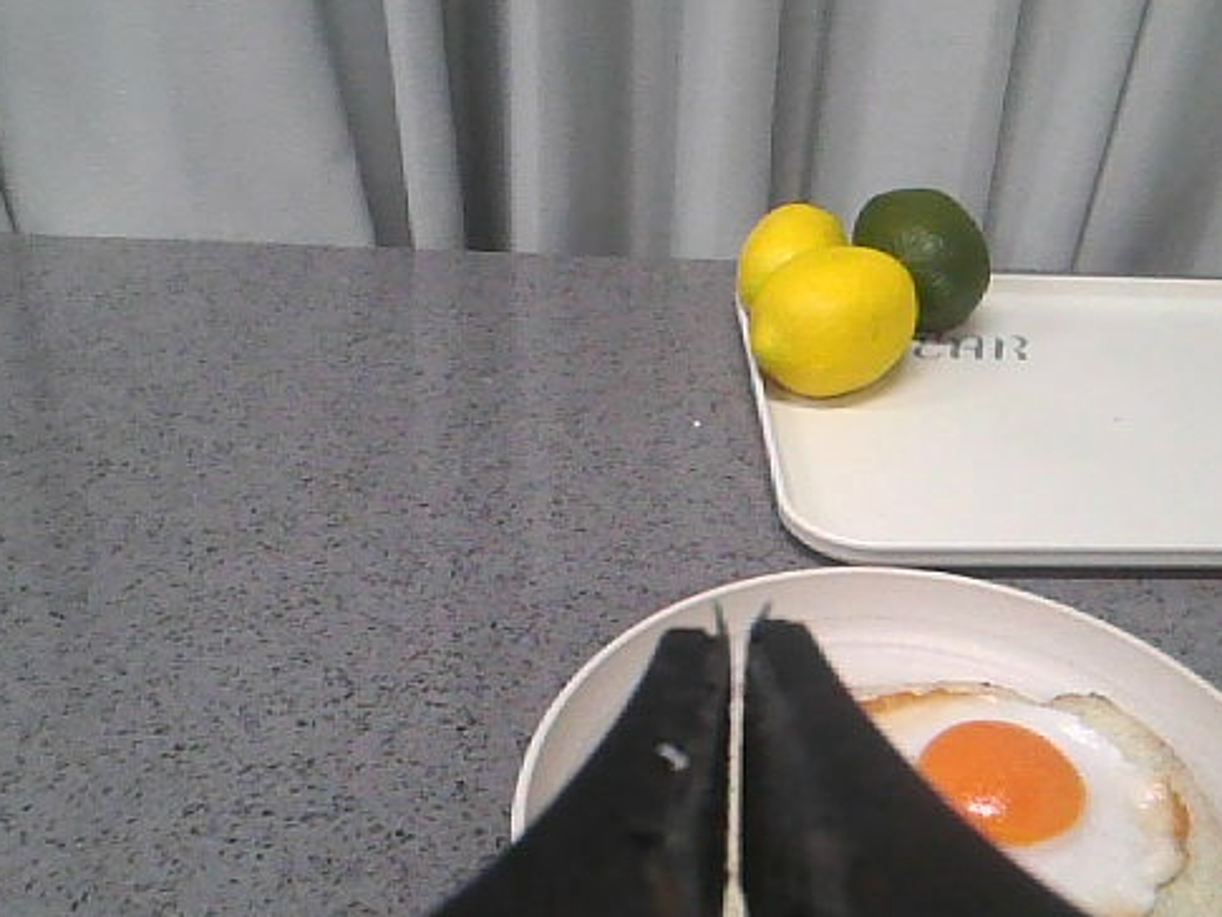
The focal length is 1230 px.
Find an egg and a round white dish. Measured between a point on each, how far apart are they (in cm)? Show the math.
Egg: at (1092, 820), depth ~ 30.6 cm
Round white dish: at (890, 626), depth ~ 38.7 cm
Gap in the image plane ~ 5.2 cm
Depth gap = 38.7 - 30.6 = 8.1 cm
Straight-line distance = sqrt(gap in the image plane**2 + depth gap**2) = sqrt(5.2**2 + 8.1**2) = 9.6 cm
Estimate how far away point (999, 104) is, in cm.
68.4
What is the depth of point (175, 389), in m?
0.534
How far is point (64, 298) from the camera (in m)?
0.612
